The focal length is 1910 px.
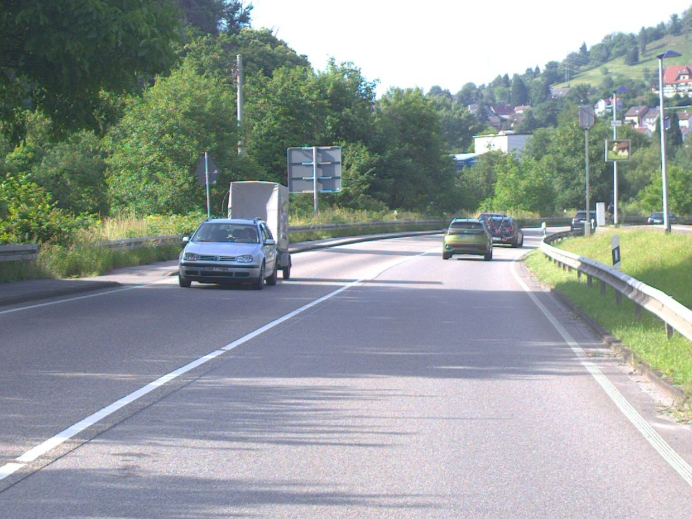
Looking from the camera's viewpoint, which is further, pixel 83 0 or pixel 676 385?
pixel 83 0

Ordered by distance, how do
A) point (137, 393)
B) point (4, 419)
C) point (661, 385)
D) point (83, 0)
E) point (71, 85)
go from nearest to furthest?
point (4, 419) → point (137, 393) → point (661, 385) → point (83, 0) → point (71, 85)

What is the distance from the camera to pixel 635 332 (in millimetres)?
24137

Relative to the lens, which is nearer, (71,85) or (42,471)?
(42,471)

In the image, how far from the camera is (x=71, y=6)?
30.3 meters

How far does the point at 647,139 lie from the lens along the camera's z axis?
206 feet

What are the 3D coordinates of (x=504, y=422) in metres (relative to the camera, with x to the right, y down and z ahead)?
(1.22, 1.25, 14.77)

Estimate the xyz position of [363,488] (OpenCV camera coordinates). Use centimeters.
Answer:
(10, 132, 1107)

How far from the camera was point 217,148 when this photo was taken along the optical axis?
74222 mm

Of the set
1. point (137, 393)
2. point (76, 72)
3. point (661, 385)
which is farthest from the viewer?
point (76, 72)

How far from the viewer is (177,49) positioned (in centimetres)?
3365

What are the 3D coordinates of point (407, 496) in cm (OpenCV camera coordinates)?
(34, 133, 1079)

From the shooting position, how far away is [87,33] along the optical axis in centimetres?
3082

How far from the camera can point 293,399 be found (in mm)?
16340

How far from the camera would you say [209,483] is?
441 inches

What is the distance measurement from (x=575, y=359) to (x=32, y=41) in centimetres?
1835

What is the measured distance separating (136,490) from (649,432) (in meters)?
4.90

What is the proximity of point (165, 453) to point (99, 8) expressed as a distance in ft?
61.7

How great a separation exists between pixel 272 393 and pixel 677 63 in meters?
32.6

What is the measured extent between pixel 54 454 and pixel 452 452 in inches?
105

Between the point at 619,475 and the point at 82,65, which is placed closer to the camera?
the point at 619,475

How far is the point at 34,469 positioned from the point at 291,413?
3.96 metres

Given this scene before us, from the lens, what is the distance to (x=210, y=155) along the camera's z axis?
73.4 meters
